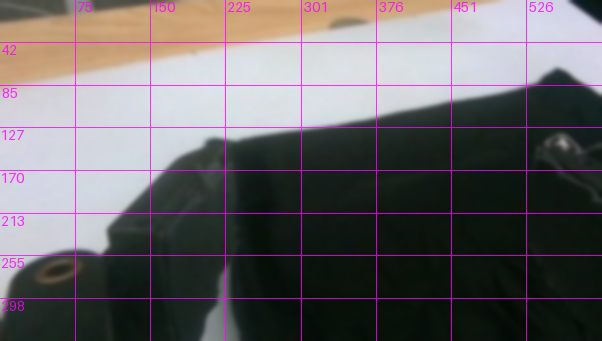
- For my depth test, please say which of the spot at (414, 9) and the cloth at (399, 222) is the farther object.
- The spot at (414, 9) is deeper.
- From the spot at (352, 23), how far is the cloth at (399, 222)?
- approx 24.0 cm
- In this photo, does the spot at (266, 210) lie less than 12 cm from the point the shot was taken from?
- Nope
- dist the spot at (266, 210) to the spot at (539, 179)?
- Looks like 17.0 cm.
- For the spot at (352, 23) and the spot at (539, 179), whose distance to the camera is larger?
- That would be the spot at (352, 23).
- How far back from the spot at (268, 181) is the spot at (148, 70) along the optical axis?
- The spot at (148, 70) sits 5.0 cm further back.
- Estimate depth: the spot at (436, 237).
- 23.6 cm or so.
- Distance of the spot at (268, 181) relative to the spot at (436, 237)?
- 9.9 cm
